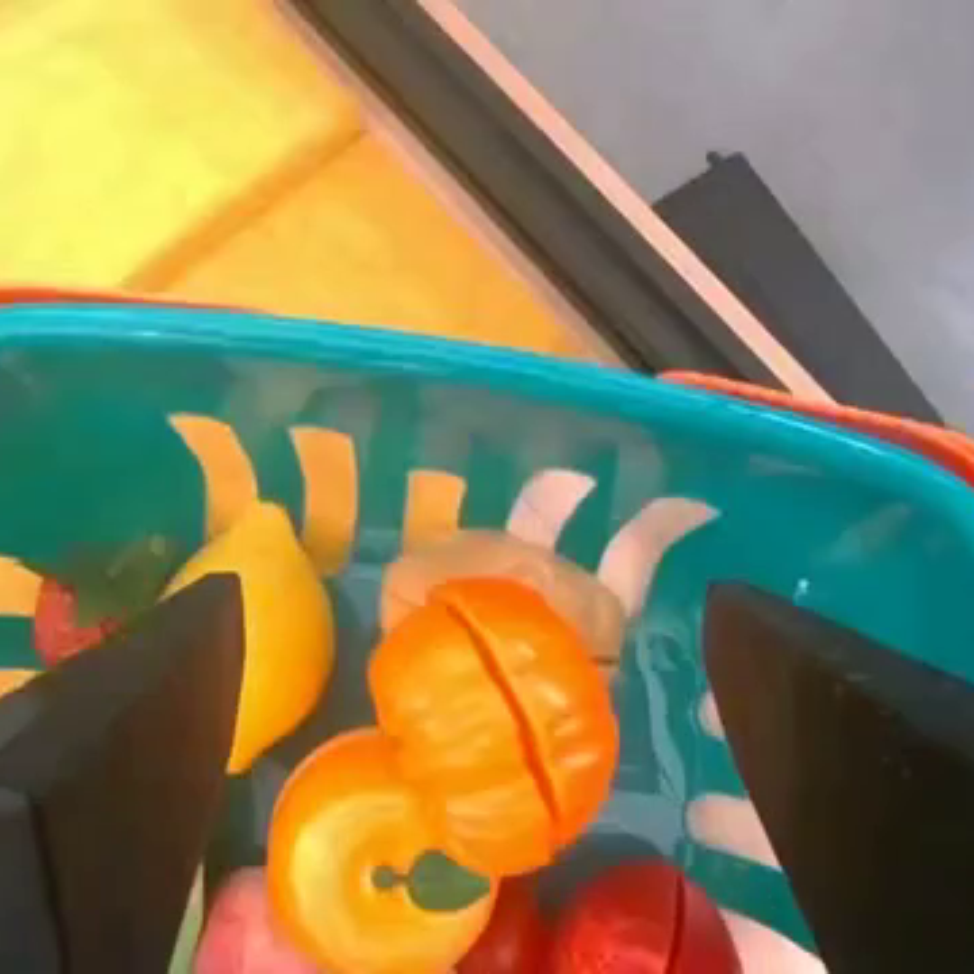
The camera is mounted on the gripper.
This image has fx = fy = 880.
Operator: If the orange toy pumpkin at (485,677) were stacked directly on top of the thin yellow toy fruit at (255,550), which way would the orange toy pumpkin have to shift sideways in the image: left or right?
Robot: left
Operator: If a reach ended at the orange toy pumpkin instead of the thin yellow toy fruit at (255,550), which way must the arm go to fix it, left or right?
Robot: left
